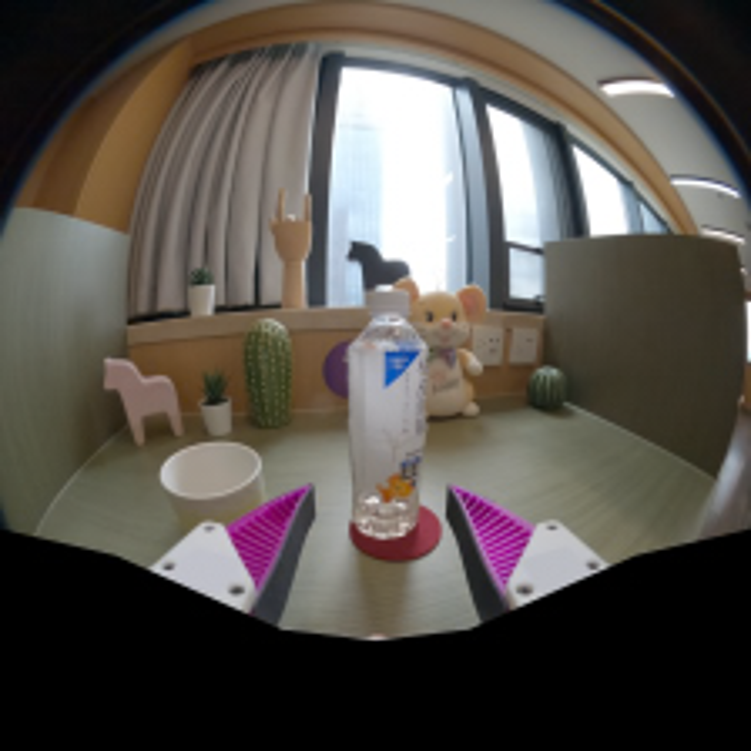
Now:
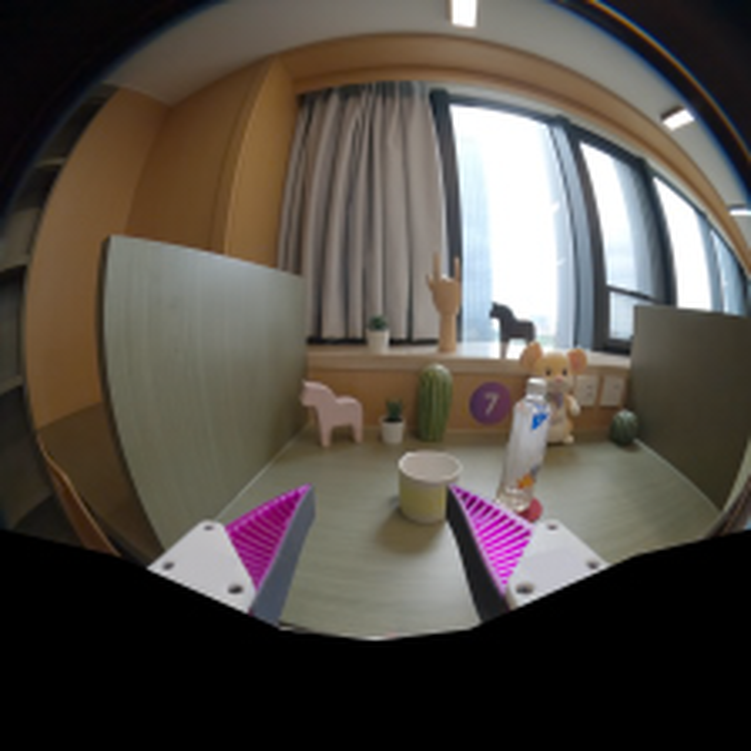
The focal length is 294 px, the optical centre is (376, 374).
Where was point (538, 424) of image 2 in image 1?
[397, 374]
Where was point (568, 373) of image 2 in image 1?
[459, 319]
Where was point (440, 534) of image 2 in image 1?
hidden
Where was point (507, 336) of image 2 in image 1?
[373, 283]
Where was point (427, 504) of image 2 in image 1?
hidden
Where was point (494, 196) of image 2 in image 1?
[374, 149]
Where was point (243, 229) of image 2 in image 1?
[94, 201]
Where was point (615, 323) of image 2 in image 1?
[516, 281]
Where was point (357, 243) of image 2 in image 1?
[202, 198]
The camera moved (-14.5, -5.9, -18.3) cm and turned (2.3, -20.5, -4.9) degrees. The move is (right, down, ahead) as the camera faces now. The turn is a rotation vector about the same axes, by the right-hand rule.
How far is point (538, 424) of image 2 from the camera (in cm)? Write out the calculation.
Match in image 1: (397, 374)
Lens distortion: too large to triangulate
Estimated depth ≈ 36.4 cm
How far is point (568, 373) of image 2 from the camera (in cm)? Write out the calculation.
Match in image 1: (459, 319)
Lens distortion: too large to triangulate
Estimated depth ≈ 61.3 cm
